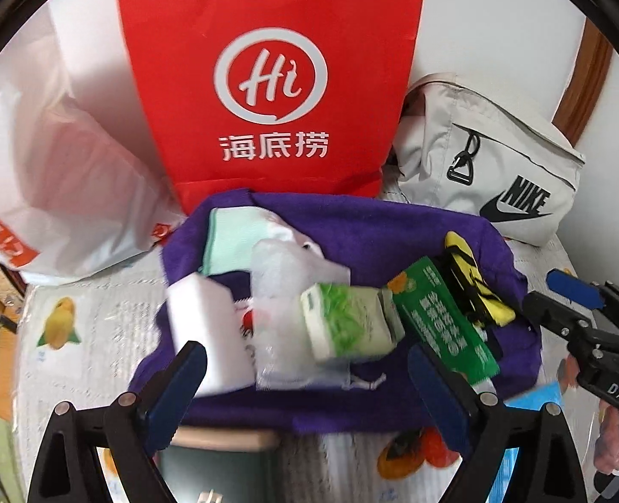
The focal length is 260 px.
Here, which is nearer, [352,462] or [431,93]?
[352,462]

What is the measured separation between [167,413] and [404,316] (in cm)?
20.6

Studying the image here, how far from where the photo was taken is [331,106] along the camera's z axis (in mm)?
191

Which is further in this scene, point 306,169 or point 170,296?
point 306,169

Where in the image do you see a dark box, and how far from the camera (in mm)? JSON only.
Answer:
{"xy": [218, 483], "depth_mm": 96}

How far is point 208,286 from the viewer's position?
17.6 cm

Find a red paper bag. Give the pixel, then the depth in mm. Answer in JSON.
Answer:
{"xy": [269, 81], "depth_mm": 168}

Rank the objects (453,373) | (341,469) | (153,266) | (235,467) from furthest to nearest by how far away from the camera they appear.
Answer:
(153,266) → (341,469) → (235,467) → (453,373)

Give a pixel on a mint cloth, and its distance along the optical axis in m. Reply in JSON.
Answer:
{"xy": [231, 235], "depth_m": 0.228}

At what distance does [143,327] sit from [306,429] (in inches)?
6.87

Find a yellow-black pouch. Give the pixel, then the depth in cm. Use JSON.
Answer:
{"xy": [474, 273], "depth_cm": 21.4}

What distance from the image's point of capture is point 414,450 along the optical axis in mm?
159

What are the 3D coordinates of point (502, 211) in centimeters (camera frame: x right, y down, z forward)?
(24.3, -5.6, 26.3)

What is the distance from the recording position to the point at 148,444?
51 mm

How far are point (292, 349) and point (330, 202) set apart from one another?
152mm

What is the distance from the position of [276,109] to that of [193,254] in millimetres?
142

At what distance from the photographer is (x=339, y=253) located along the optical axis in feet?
0.854

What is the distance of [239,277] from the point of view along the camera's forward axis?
0.230m

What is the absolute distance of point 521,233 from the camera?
0.941 ft

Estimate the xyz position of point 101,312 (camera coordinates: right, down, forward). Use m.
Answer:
(-0.218, 0.059, 0.205)

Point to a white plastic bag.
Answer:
(56, 179)

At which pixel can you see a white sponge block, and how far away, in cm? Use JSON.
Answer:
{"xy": [205, 316], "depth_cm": 15.8}

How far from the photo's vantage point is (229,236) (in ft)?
0.747
